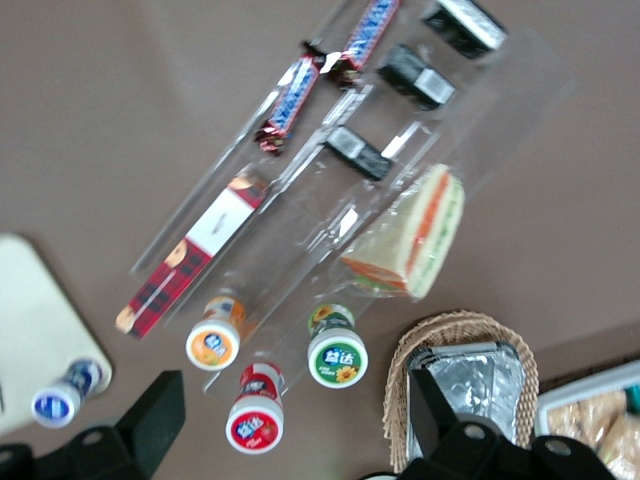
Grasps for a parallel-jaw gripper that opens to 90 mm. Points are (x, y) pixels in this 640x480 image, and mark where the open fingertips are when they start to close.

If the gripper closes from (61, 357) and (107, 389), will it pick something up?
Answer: No

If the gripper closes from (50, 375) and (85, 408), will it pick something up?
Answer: Yes

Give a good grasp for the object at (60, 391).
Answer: [[43, 377], [89, 408]]

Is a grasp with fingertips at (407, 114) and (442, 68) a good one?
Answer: Yes

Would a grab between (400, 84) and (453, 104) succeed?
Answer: No

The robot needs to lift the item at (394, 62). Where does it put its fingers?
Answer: [[396, 102], [426, 59]]

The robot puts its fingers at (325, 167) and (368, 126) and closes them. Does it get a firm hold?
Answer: Yes

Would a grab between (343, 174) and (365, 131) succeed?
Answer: Yes

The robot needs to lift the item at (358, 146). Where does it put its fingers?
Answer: [[340, 173], [368, 132]]

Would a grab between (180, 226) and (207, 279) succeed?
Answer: Yes

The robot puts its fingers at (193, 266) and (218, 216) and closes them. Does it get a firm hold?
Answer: No

